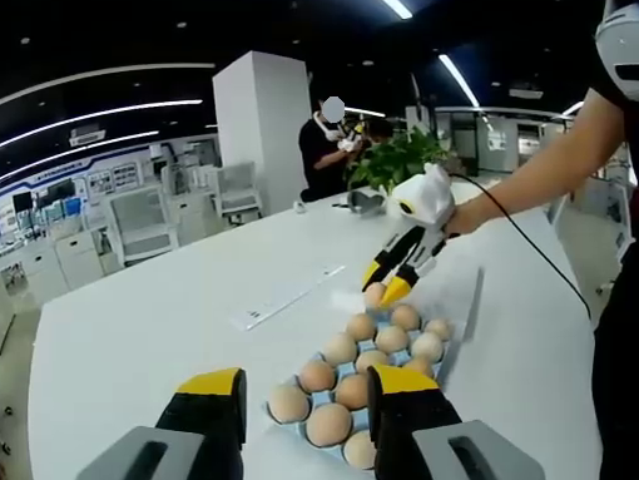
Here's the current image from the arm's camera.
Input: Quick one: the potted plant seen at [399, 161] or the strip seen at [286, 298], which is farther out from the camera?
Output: the potted plant
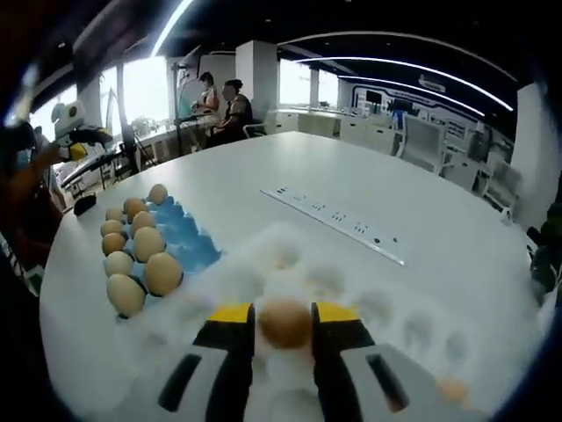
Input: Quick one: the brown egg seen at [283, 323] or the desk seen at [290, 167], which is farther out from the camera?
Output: the desk
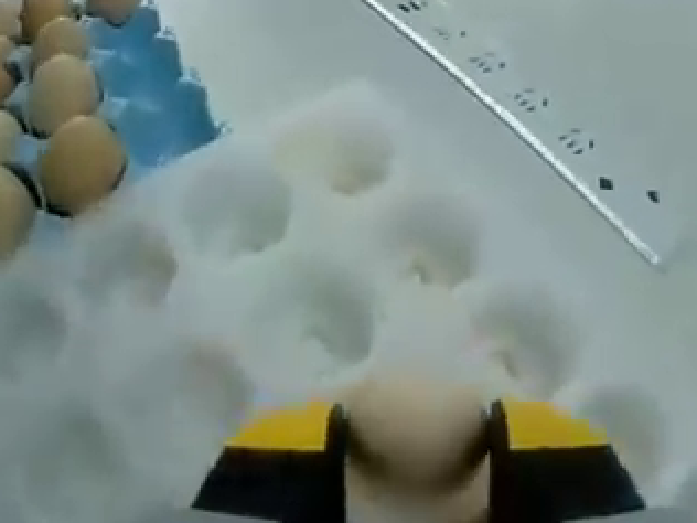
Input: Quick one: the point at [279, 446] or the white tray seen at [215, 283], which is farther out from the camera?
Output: the white tray seen at [215, 283]
